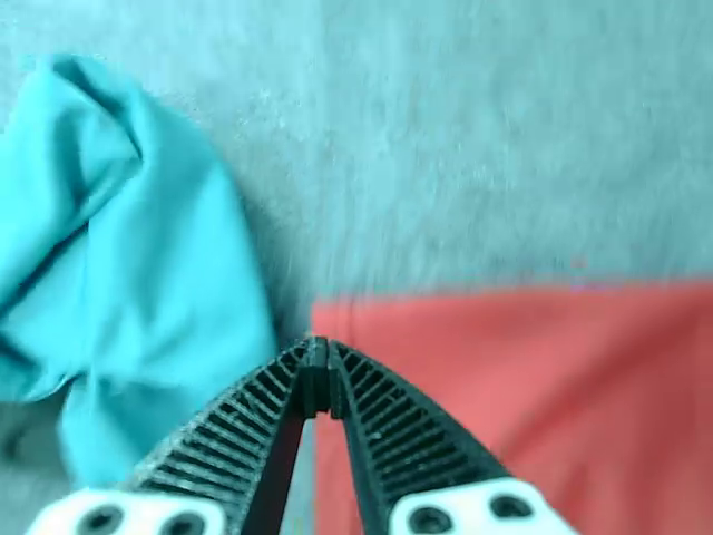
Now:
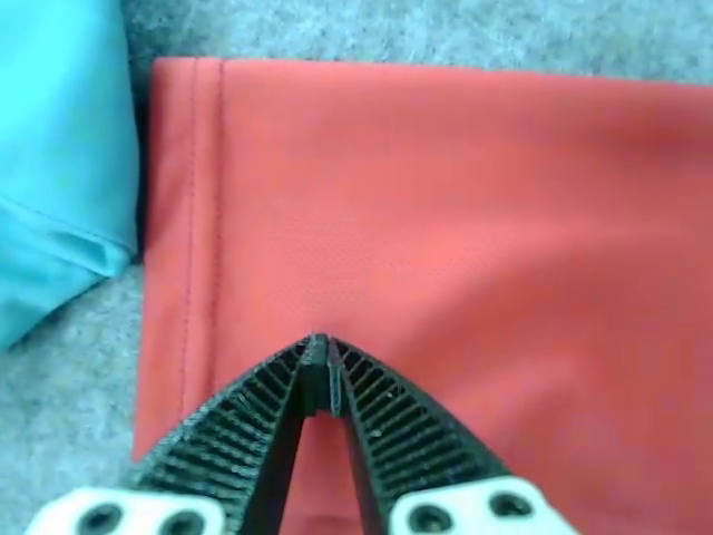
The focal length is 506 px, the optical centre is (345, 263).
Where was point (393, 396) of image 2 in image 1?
on the gripper
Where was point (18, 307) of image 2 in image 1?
hidden
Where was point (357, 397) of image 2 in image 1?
on the gripper
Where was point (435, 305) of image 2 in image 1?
hidden
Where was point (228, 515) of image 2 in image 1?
on the gripper
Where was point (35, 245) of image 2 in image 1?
hidden
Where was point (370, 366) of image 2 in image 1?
on the gripper
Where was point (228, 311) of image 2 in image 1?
[324, 446]
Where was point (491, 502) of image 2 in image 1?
on the gripper
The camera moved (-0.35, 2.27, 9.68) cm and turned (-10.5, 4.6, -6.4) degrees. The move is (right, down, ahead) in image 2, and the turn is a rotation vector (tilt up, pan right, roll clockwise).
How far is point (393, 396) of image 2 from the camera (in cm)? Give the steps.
Match in image 1: it moves with the camera, so can't triangulate
Depth ≈ 10.2 cm
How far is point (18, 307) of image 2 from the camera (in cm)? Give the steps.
Match in image 1: hidden, so can't triangulate
Depth ≈ 12.4 cm
